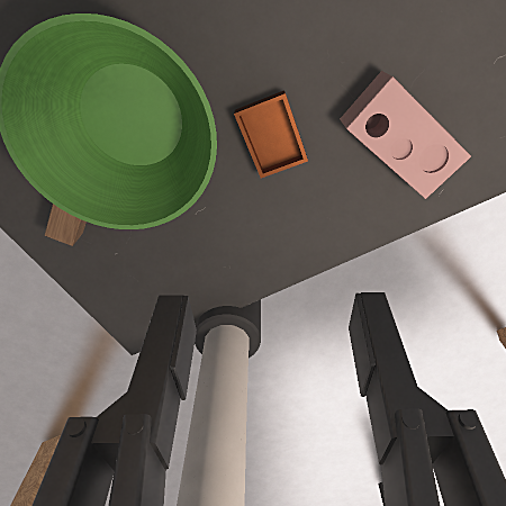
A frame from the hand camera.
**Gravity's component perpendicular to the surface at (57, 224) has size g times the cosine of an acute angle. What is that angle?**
0°.

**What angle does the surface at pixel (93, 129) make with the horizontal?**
1°.

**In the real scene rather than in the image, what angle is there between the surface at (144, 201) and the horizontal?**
62°.

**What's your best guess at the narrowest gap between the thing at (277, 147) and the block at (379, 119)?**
4.3 cm.

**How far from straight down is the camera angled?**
32°.

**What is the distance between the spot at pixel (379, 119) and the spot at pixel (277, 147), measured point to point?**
10.7 cm.

